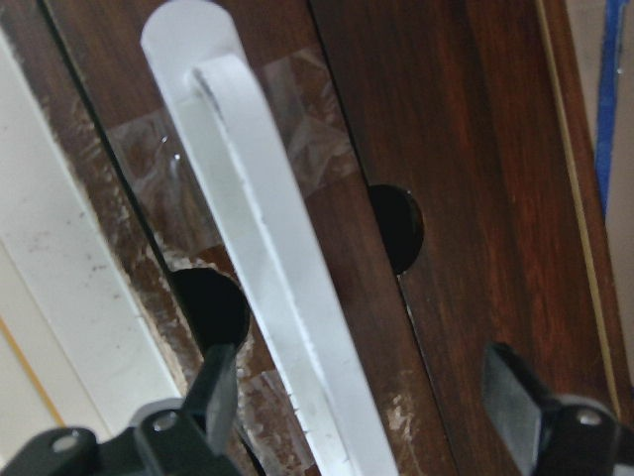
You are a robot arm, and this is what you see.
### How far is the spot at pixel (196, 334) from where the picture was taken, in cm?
16.7 cm

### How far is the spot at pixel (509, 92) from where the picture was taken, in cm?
19.5 cm

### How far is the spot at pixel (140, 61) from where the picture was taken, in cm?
14.6 cm

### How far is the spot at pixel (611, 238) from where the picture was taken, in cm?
22.9 cm

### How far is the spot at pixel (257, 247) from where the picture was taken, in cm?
15.6 cm

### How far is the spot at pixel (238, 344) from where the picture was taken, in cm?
17.2 cm

